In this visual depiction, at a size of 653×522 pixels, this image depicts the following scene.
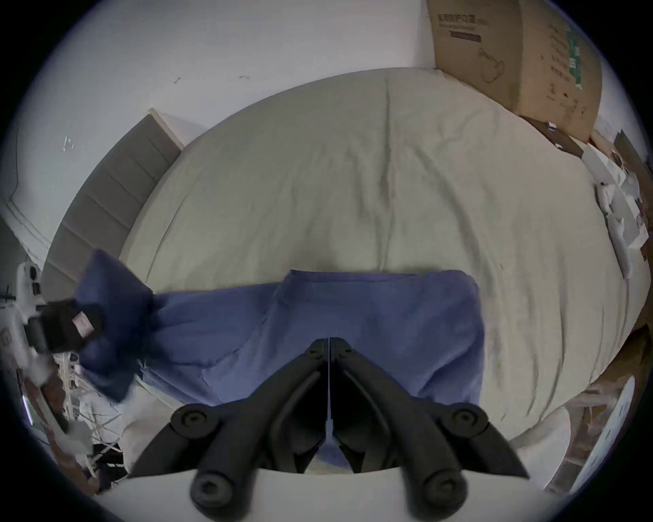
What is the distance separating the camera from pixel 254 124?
0.50 metres

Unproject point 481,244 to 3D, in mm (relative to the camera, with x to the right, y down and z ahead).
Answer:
(158, -17, 157)

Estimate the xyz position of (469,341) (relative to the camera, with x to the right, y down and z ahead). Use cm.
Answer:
(11.6, 6.5, 12.0)

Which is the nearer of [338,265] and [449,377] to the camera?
[449,377]

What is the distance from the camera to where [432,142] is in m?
0.24

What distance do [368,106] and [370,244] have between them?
1.229ft

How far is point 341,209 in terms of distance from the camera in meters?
0.22

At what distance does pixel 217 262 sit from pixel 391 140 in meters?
0.33

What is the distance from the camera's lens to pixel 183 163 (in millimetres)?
612

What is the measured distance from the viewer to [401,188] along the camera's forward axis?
213 millimetres

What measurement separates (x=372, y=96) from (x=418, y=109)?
154 mm

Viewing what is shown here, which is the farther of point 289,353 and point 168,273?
point 168,273

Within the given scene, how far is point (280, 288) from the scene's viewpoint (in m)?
0.19

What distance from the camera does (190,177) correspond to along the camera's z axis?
468 mm

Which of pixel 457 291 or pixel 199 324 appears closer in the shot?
pixel 457 291

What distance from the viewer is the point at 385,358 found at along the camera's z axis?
141mm

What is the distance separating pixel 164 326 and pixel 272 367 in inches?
8.41
